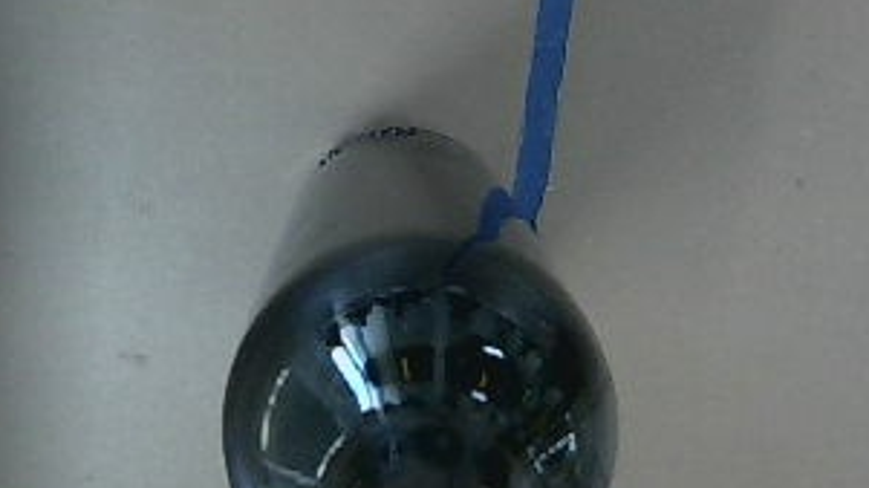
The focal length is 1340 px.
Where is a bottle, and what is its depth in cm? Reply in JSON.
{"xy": [417, 417], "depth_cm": 21.5}
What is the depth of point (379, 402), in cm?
21.8
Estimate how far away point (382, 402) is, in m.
0.218
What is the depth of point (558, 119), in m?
0.388
